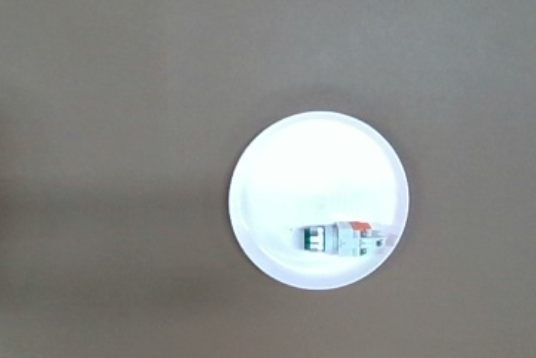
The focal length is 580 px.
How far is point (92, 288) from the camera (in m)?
0.626
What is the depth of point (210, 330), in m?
0.635
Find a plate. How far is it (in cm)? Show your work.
Position in the image: (319, 168)
Opposite edges: (229, 200), (407, 200)
Size in pixels = 407 - 229 = 178 px
Physical size: about 18.4 cm
Distance from the camera = focal length * physical size / size in pixels = 580 * 18.4 / 178 = 60.0 cm
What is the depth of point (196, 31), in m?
0.574
